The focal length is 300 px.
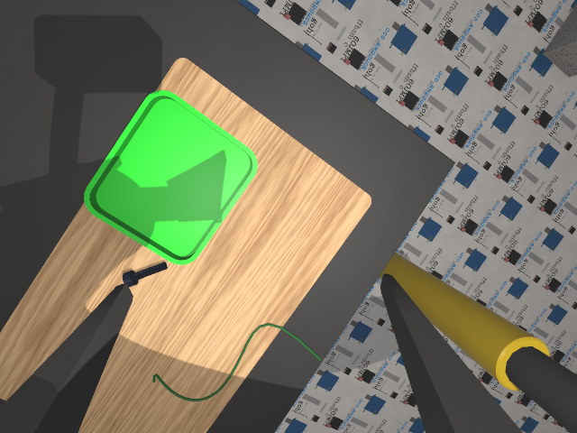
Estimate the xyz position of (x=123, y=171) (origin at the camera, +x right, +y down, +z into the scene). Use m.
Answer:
(-0.197, -0.053, 0.358)

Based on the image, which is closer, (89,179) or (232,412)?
(89,179)

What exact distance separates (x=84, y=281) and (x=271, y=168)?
27.4 centimetres

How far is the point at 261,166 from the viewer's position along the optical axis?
37.9 cm

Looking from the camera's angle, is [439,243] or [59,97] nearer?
[59,97]

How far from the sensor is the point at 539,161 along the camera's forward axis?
1.252 metres

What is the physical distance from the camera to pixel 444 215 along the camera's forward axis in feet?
4.072

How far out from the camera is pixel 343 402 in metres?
1.332

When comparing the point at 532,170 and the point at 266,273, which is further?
the point at 532,170

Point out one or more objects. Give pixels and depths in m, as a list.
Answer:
- tray (170, 179): 0.365 m
- bolt (141, 274): 0.370 m

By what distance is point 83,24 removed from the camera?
1.090 feet

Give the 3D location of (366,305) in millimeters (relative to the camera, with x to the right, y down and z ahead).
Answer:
(328, 374, 1267)

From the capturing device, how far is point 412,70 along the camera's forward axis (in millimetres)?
1130

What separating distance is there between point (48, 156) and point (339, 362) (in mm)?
1277

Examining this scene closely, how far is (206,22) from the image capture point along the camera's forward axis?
0.346 m

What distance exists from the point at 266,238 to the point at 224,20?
264mm

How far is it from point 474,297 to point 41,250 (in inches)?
59.24

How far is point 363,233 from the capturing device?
0.411 metres
